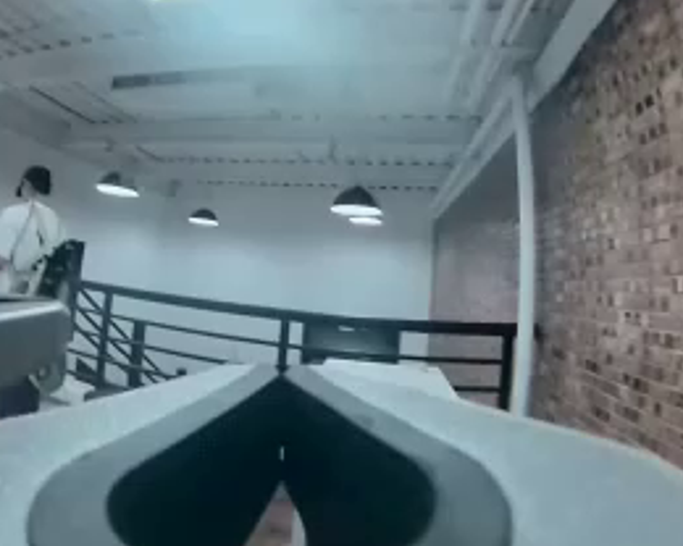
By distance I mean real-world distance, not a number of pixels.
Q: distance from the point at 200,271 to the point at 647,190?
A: 6.00 m
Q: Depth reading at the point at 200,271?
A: 6.24 m
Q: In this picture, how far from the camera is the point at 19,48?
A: 2.55 m
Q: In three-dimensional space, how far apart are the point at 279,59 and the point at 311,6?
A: 0.44 m
